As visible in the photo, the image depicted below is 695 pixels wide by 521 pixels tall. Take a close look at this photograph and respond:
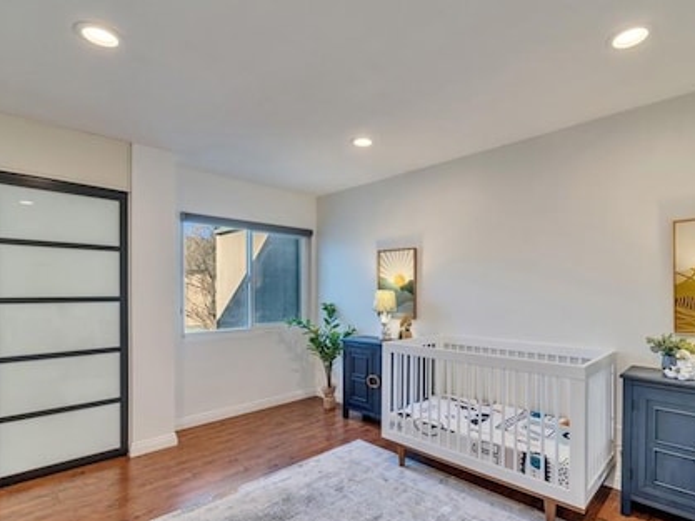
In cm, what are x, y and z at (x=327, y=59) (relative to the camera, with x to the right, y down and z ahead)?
(-9, -102, 211)

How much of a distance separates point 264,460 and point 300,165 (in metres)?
2.64

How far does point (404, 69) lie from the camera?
85.7 inches

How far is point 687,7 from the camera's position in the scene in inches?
64.7

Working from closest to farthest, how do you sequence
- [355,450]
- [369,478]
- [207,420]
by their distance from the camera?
[369,478] → [355,450] → [207,420]

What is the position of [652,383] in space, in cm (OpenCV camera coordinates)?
(175, 71, 208)

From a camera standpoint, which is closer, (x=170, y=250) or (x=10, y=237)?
(x=10, y=237)

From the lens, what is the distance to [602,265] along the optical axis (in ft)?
8.72

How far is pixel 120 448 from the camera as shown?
3215mm

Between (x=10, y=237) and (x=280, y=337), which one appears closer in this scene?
(x=10, y=237)

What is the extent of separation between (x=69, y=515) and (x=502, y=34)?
357cm

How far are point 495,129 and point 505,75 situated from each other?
2.51 ft

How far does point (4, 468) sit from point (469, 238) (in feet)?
12.8

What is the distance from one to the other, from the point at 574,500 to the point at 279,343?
3368 millimetres

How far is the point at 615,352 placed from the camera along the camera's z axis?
8.37ft

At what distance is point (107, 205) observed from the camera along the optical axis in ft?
10.9

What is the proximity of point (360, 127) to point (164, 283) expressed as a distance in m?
2.14

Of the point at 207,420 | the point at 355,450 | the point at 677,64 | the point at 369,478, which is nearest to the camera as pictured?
the point at 677,64

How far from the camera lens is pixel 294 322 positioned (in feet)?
14.9

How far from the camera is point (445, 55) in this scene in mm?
2043

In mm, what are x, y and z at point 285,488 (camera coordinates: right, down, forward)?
(-407, 1561, 2585)

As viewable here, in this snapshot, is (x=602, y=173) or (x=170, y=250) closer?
(x=602, y=173)

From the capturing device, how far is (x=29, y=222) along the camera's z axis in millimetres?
2989
